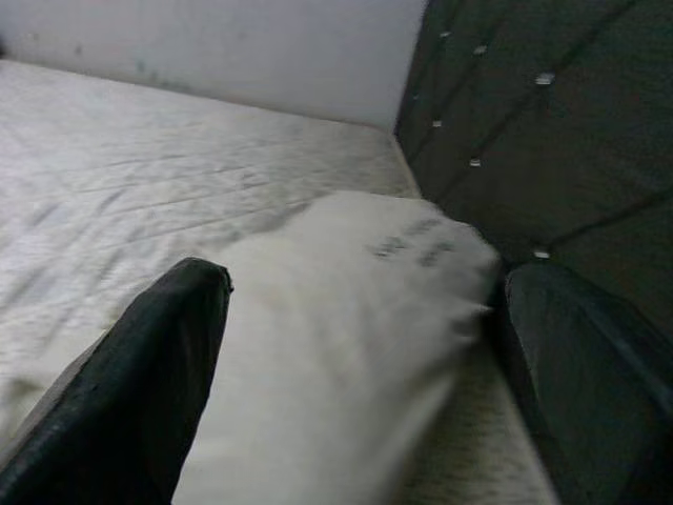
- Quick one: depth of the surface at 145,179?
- The surface at 145,179 sits 849mm from the camera.
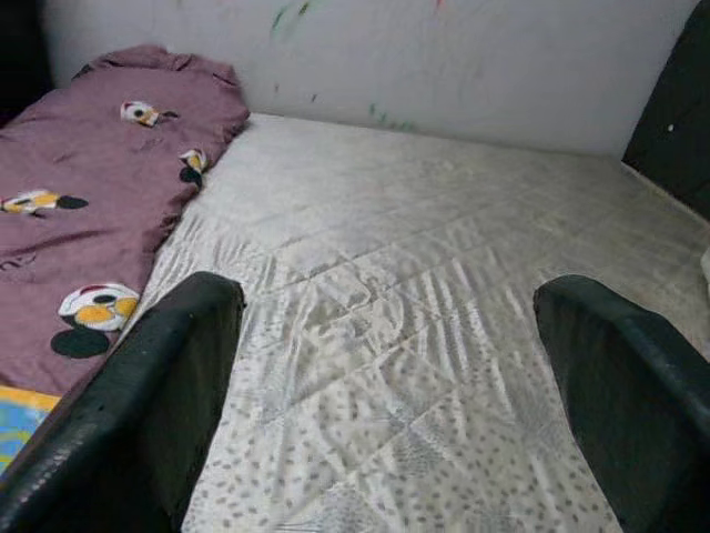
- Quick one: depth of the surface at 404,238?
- The surface at 404,238 sits 834mm from the camera.
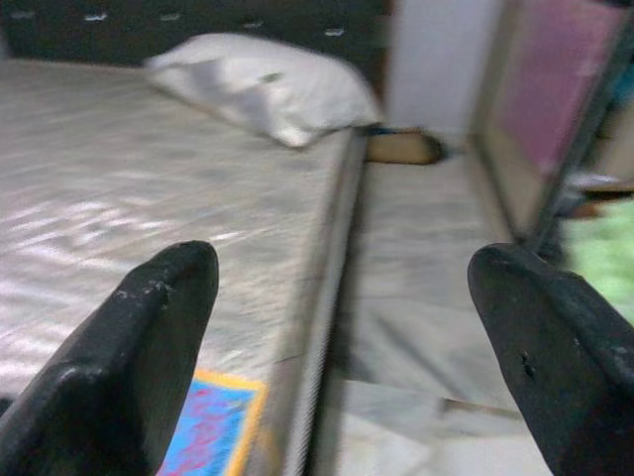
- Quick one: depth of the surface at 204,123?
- The surface at 204,123 sits 1029mm from the camera.
